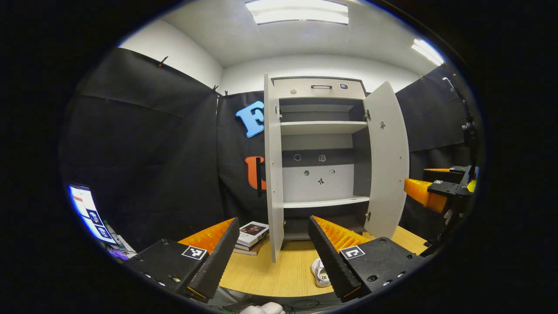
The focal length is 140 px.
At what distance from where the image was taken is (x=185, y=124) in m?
0.77

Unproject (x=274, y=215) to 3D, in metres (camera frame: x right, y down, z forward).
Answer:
(-0.012, 0.205, 0.406)

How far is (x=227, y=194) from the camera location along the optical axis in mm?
1039

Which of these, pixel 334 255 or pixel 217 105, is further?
pixel 217 105

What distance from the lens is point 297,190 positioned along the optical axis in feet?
2.72

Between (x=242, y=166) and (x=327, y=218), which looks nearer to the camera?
(x=327, y=218)

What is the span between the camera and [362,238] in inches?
3.23

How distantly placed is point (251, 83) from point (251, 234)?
213.0 cm

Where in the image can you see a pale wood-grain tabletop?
(279, 274)

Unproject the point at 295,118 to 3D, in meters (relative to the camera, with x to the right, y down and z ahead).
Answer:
(0.115, -0.296, 0.869)

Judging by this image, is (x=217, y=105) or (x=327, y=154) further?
(x=217, y=105)

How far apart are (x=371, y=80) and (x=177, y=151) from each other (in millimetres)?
2749

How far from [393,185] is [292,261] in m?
0.61

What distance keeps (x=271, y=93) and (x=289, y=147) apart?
0.42m

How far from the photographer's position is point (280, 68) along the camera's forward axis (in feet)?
5.90

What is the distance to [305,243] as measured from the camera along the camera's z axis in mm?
675

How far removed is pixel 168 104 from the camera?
0.60 m

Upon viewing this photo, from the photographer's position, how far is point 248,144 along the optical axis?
3.532ft
